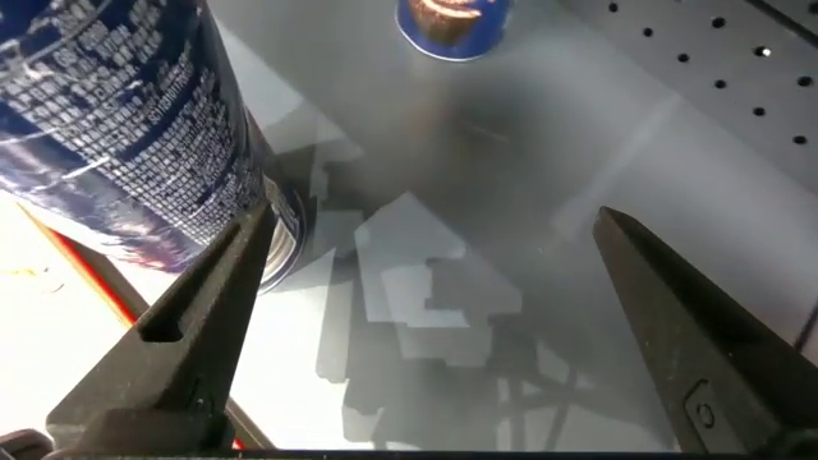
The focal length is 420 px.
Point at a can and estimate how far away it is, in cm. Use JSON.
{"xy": [453, 30], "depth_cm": 22.4}
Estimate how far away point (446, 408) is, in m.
0.18
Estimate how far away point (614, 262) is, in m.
0.11
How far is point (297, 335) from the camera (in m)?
0.19
